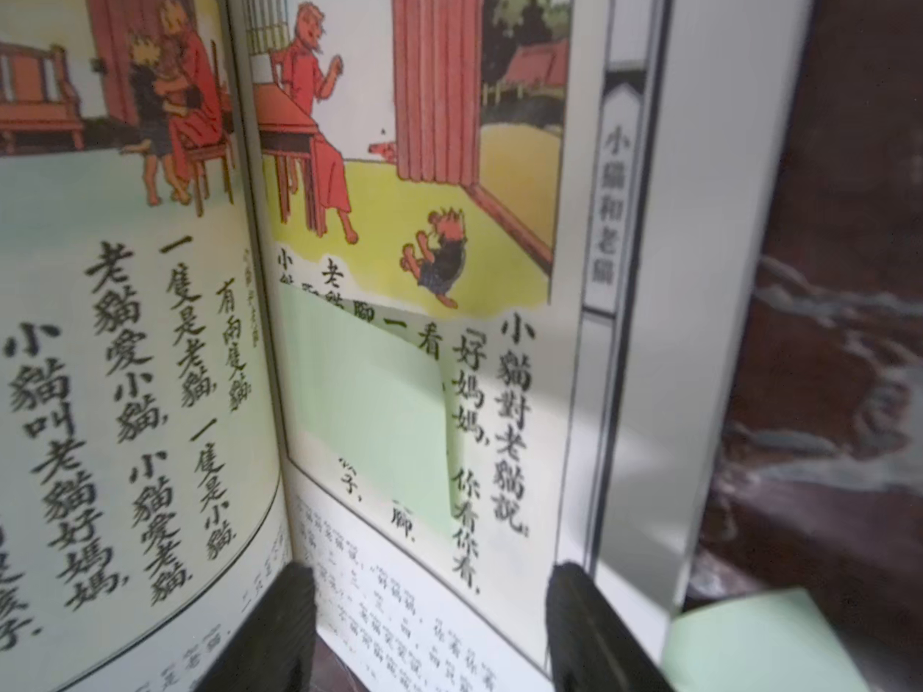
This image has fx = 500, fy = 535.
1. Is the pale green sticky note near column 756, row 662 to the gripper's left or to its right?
Right
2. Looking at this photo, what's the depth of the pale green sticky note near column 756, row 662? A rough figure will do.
4 in
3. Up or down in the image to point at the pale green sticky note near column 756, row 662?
Down
